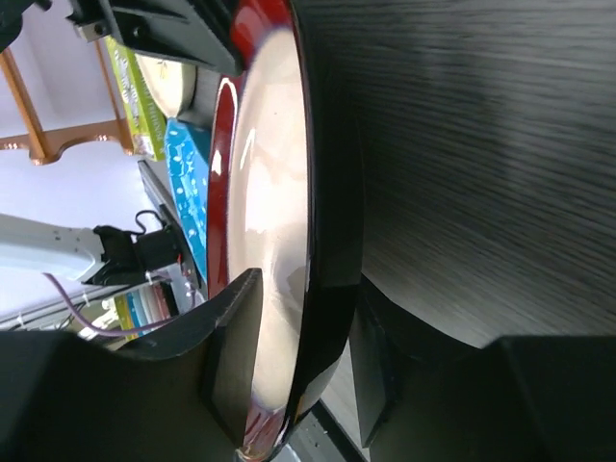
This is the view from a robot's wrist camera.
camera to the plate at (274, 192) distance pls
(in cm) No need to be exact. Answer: 20 centimeters
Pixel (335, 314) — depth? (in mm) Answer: 102 millimeters
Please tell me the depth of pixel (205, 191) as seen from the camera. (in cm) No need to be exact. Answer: 37 centimeters
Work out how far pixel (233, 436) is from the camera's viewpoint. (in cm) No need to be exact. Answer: 10 centimeters
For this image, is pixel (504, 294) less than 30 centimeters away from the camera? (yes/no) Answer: Yes
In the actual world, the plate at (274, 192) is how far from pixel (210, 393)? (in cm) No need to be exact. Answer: 14 centimeters
